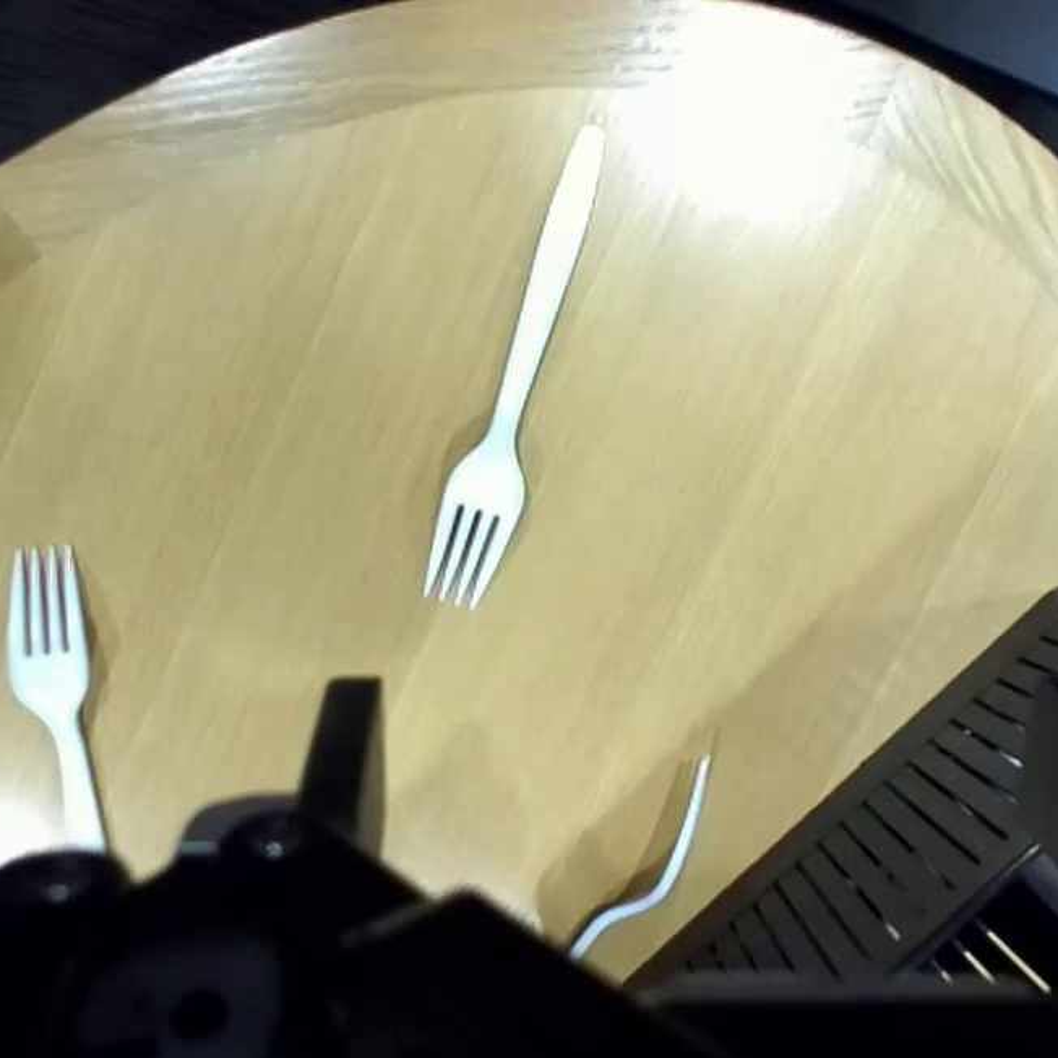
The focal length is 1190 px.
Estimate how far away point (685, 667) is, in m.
0.41
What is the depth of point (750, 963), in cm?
39.2
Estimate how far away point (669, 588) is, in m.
0.40
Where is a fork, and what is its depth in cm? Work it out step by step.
Position in the image: (485, 484)
Edge pixels: (450, 600), (605, 137)
Span in pixels = sqrt((605 - 450)**2 + (600 - 137)**2) = 488 px
Physical span ~ 15.8 cm
Depth = focal length * physical span / span in pixels = 1190 * 15.8 / 488 = 38.5 cm
